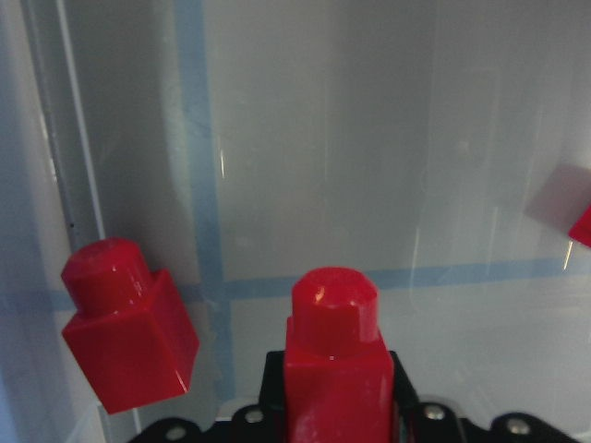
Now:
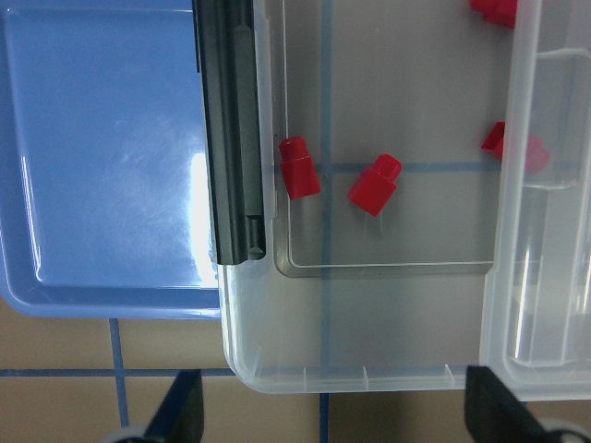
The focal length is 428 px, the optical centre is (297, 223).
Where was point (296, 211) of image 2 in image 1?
hidden
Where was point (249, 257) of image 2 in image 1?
out of view
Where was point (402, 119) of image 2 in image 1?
[389, 175]
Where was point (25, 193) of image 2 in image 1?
out of view
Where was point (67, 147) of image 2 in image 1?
out of view
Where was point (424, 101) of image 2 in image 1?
[442, 132]
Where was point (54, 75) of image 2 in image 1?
out of view
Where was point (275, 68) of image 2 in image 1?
[43, 54]
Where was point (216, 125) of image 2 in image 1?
out of view
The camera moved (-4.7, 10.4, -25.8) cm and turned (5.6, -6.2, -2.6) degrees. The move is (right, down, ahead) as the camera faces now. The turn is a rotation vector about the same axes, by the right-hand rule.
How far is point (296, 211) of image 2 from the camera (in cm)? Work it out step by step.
In image 1: hidden, so can't triangulate
Estimated depth ≈ 45.3 cm
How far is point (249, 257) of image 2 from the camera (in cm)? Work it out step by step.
In image 1: out of view, so can't triangulate
Estimated depth ≈ 28.8 cm
